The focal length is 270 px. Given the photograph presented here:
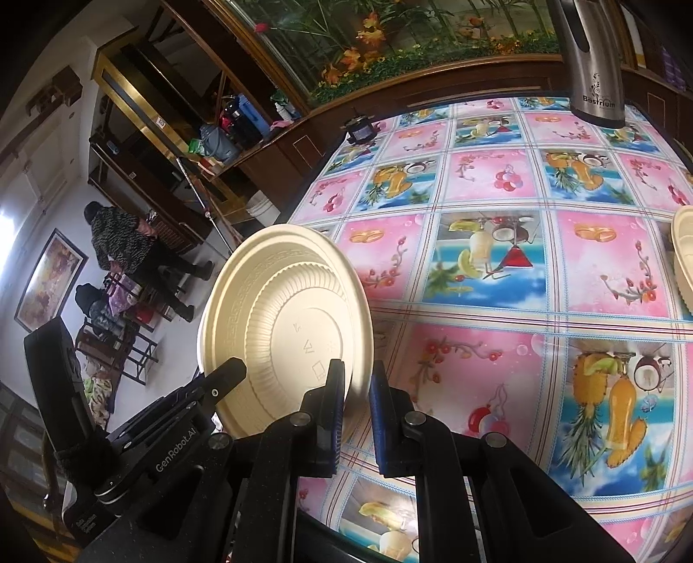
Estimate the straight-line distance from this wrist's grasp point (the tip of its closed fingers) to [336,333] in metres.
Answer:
0.05

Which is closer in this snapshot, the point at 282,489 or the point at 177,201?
the point at 282,489

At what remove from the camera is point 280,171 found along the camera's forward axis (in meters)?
1.51

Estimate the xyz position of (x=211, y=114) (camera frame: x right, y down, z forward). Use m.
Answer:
(-1.195, -1.543, 1.599)

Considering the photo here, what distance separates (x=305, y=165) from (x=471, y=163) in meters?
1.39

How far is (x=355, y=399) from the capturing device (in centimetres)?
11.3

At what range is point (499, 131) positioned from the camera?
1.146ft

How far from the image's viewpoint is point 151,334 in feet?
8.93

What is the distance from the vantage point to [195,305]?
2361 mm

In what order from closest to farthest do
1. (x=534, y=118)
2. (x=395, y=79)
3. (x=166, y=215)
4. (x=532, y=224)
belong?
(x=532, y=224) → (x=534, y=118) → (x=395, y=79) → (x=166, y=215)

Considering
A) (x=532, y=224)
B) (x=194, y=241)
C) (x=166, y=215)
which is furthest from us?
(x=194, y=241)

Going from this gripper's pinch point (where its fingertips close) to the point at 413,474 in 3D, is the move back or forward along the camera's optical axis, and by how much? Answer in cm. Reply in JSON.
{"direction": "back", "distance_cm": 6.4}

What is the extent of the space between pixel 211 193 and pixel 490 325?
246.5cm

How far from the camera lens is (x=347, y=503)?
177 millimetres

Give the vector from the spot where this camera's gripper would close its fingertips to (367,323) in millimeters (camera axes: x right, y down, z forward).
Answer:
(5, -25, -11)

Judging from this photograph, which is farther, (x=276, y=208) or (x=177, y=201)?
(x=177, y=201)

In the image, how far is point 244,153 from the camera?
148.3 centimetres

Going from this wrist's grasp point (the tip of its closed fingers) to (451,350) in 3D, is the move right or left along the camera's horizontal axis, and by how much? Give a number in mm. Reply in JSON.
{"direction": "right", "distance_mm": 84}

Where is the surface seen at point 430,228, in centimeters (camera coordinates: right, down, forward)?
(9.2, -8.4, 30.6)

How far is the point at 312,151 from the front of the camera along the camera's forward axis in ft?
4.71

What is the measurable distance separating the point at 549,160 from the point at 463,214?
0.18m

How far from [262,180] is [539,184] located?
1763 millimetres

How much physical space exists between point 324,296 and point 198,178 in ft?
7.89

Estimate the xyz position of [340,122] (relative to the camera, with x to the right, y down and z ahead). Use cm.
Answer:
(-7.3, -97.7, 124.9)

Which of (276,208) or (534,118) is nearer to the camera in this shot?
(534,118)

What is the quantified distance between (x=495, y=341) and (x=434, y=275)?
97 millimetres

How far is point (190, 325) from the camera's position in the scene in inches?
87.18
